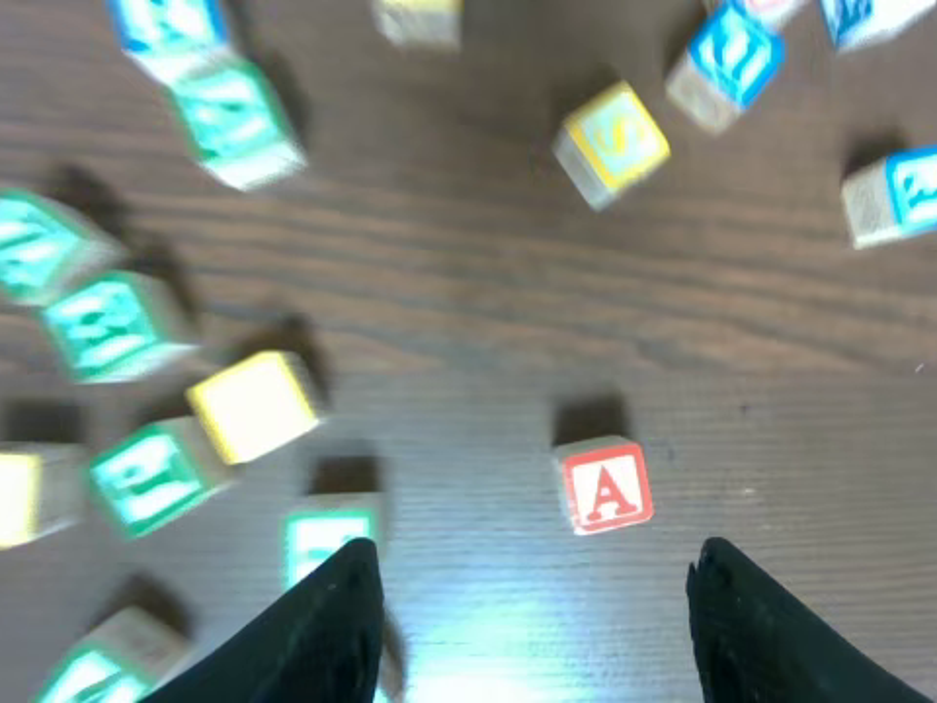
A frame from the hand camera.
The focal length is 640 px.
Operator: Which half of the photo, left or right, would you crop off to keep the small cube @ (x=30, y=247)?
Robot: right
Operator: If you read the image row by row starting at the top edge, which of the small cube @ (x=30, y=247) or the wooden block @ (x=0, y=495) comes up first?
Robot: the small cube
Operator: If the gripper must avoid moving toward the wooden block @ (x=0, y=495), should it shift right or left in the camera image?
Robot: right
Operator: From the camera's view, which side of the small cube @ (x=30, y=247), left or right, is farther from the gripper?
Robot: left
